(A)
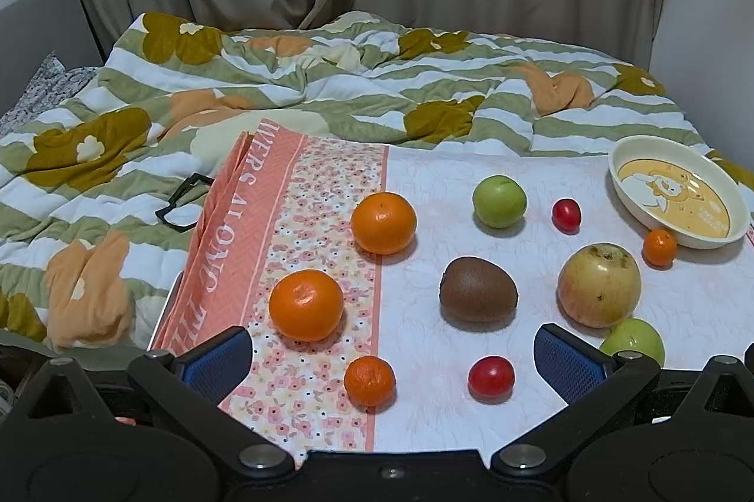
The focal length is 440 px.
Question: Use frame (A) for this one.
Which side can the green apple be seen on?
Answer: Right.

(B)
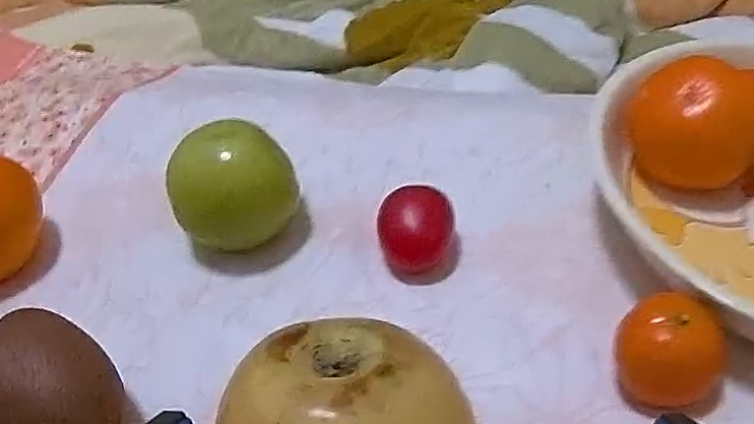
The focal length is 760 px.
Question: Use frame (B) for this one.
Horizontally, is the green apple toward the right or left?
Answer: Left.

